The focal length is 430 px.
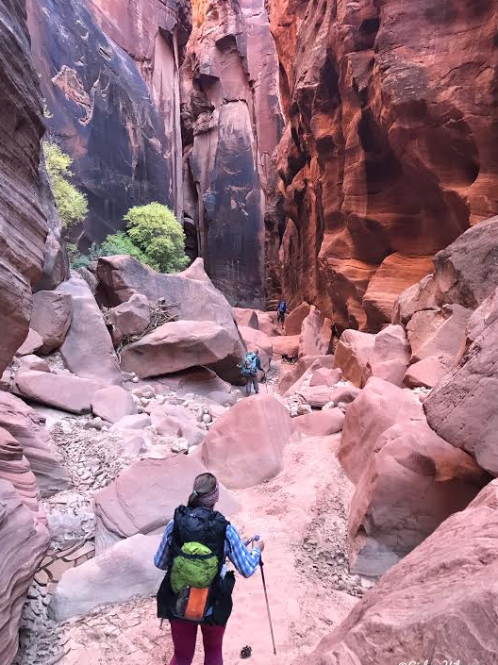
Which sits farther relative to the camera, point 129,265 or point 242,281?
point 242,281

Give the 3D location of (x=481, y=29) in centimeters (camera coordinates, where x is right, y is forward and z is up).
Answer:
(514, 946, 670)

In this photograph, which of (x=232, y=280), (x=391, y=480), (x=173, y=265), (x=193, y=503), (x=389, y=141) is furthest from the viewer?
(x=232, y=280)

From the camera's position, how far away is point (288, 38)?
1923 centimetres

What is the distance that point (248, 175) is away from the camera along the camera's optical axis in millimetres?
33442

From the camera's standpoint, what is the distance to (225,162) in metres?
32.9

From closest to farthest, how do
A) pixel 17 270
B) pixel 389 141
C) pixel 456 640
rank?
pixel 456 640
pixel 17 270
pixel 389 141

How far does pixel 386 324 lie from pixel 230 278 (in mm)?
22128

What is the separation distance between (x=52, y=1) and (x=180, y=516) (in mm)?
22778

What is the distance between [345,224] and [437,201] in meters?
3.40

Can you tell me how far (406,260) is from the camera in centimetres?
1231

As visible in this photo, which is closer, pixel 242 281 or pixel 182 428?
pixel 182 428

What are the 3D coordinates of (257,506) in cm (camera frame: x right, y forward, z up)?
(10, 540, -218)

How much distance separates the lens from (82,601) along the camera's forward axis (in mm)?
3648

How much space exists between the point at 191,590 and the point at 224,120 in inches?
1420

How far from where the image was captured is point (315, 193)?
17.7 m

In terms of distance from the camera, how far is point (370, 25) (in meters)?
11.5

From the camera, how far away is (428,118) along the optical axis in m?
10.2

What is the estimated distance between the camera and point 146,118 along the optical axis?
23058 millimetres

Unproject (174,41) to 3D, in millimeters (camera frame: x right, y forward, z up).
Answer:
(-4751, 27200, 18694)

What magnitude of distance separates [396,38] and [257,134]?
27.2m

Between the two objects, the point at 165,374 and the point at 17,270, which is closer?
the point at 17,270

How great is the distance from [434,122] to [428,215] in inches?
96.8
